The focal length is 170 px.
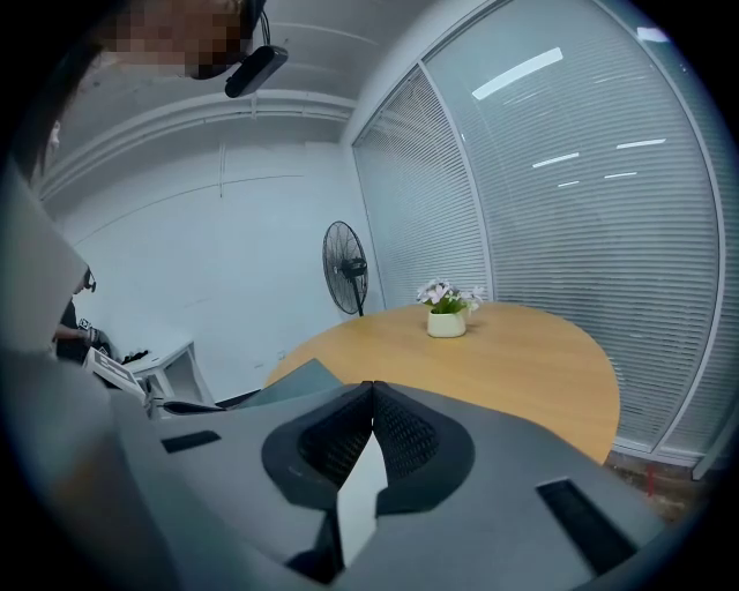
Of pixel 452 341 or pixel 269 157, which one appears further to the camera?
pixel 269 157

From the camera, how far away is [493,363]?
0.337 m

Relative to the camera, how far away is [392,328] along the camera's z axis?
0.700 meters

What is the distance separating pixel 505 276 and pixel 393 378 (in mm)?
773

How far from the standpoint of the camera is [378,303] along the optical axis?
1801mm

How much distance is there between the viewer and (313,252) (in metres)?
1.637

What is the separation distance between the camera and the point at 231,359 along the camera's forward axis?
1307 mm

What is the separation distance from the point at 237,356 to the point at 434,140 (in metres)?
2.286

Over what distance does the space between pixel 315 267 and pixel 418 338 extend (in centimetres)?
137.7

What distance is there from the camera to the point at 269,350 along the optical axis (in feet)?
4.855

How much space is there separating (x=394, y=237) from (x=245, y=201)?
1444 mm

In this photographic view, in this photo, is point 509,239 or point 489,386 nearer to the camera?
point 489,386

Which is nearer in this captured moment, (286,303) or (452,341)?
(452,341)

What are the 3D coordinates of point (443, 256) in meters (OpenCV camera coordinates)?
(0.444, -0.245, 1.046)

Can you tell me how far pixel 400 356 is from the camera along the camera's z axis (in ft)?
1.546

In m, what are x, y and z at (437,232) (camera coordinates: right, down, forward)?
(0.404, -0.403, 1.043)

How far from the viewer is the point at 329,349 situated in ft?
1.978

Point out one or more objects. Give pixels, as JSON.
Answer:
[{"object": "white page", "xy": [360, 495]}]
